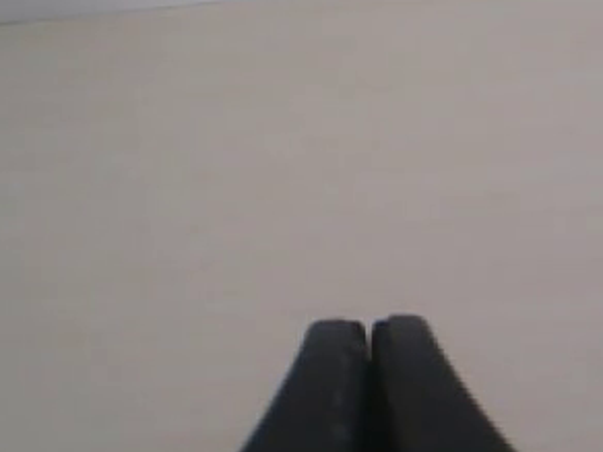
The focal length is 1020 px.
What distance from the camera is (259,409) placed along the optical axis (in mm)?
389

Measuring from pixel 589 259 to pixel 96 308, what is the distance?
0.694 ft

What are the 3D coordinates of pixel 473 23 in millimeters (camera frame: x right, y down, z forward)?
(109, -128, 631)

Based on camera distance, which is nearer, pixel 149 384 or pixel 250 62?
pixel 149 384

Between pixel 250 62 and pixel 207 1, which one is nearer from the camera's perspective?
pixel 250 62

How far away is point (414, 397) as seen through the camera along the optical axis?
98 millimetres

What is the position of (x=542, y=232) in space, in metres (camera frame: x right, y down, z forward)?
(0.106, 0.003, 0.446)

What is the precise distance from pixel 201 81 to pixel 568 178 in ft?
0.79

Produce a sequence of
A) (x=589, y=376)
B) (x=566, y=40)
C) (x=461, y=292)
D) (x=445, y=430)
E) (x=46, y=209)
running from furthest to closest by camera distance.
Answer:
(x=566, y=40) > (x=46, y=209) > (x=461, y=292) > (x=589, y=376) > (x=445, y=430)

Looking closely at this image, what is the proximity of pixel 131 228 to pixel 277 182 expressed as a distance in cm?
7.4

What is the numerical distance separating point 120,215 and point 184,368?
119 millimetres

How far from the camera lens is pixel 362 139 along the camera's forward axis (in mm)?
534

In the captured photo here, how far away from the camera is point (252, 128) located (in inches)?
21.97

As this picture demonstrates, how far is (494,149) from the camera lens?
0.51 meters

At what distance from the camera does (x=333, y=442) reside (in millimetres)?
91

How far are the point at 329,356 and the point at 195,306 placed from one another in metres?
0.34

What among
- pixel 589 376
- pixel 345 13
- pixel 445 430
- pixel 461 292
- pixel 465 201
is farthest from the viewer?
pixel 345 13

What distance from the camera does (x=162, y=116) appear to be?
585 mm

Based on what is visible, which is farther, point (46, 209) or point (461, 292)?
point (46, 209)

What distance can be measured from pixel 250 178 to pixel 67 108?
15.1 centimetres

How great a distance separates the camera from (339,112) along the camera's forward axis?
0.56 metres

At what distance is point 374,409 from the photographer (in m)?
0.10

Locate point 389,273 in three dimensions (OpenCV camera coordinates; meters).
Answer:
(0.038, 0.020, 0.441)
